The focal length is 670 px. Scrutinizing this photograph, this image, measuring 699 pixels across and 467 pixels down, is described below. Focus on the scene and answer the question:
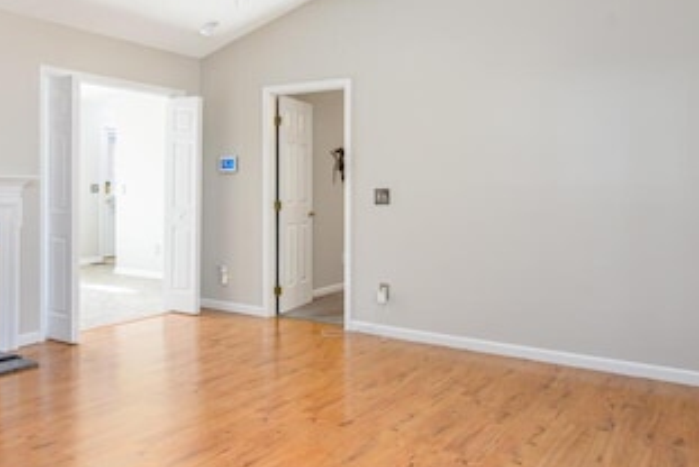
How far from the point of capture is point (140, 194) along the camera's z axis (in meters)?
8.97

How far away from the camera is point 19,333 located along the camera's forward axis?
4.85 meters

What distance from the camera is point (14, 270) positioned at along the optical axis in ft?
15.6

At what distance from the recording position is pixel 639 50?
4.84 meters

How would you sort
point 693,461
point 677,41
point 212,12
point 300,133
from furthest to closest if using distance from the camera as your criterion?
point 300,133, point 212,12, point 677,41, point 693,461

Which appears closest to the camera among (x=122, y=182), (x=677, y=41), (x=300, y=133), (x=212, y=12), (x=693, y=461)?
(x=693, y=461)

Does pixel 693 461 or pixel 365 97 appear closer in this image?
pixel 693 461

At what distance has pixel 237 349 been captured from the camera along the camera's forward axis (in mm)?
5199

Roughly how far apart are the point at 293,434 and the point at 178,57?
4.17m

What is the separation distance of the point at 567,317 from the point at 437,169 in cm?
145

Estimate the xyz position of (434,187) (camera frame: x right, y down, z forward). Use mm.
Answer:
(642, -384, 5577)

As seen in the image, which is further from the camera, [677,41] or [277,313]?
[277,313]

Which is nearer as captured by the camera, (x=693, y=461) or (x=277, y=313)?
(x=693, y=461)

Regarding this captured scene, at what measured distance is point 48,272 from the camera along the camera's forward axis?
201 inches

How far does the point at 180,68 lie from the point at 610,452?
15.8 feet

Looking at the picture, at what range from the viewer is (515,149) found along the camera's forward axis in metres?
5.27

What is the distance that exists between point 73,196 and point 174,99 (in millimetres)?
1842

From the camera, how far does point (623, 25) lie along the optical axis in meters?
4.88

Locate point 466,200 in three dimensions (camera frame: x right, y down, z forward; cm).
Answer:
(87, -27, 547)

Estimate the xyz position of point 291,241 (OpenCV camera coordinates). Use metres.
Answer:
(-0.63, 0.07, 6.72)

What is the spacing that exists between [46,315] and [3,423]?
1.89 meters

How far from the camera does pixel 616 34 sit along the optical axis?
4.90m

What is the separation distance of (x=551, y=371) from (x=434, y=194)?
1557 millimetres
